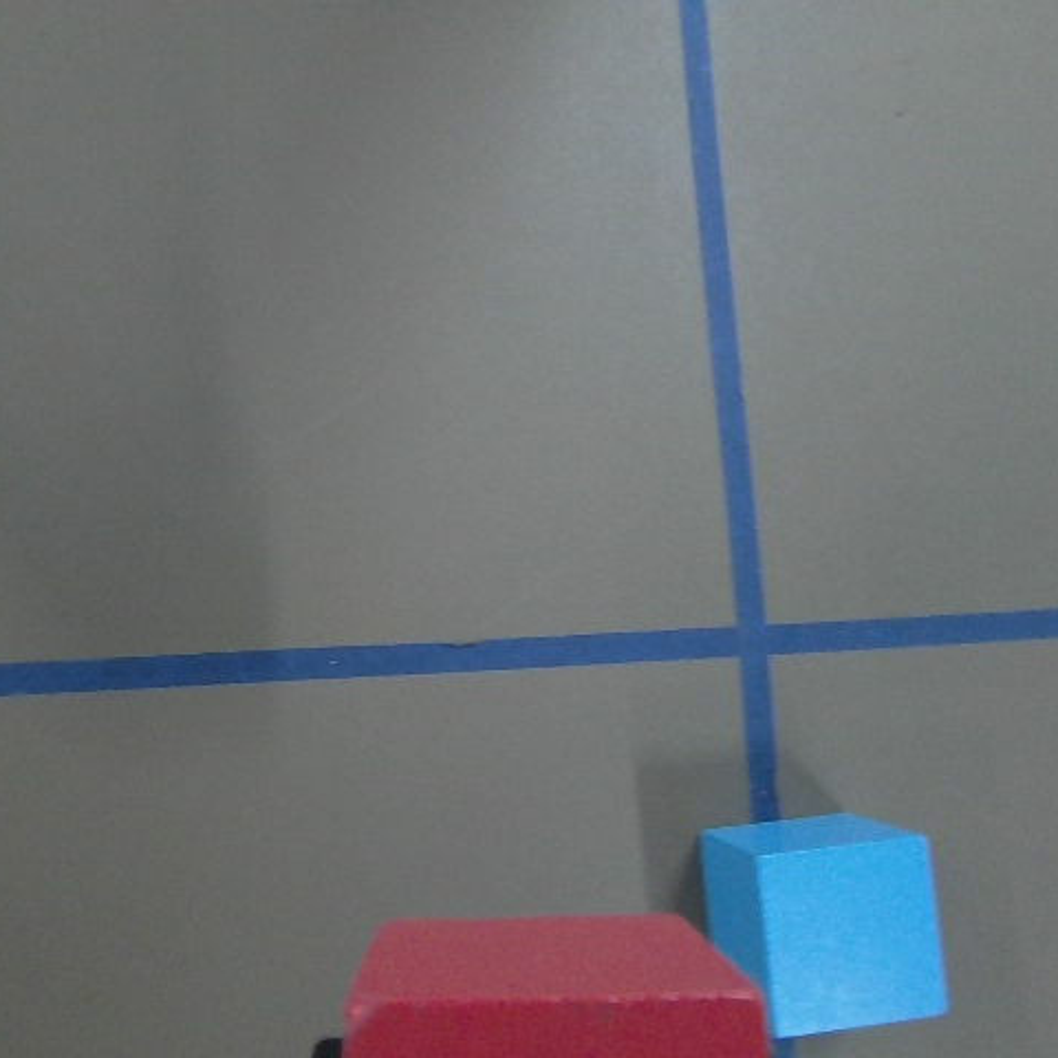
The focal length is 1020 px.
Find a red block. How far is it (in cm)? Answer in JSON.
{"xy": [602, 986], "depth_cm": 12.9}
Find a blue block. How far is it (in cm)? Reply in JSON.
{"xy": [823, 904], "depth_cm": 28.2}
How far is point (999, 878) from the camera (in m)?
0.335
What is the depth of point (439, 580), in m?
0.331
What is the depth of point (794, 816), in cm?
33.2
